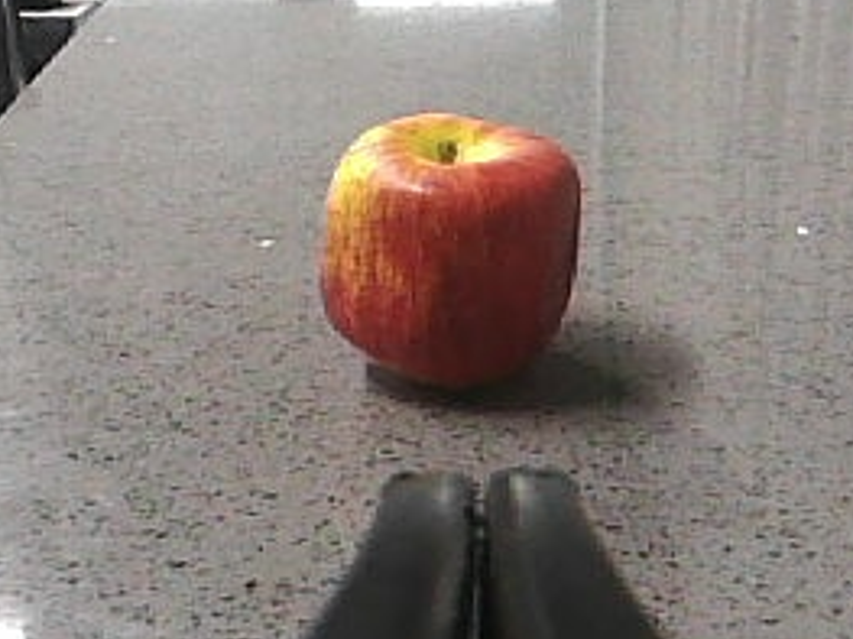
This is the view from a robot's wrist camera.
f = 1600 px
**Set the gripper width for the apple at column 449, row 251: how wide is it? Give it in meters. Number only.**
0.068

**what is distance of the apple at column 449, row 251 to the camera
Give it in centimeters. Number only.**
40.7

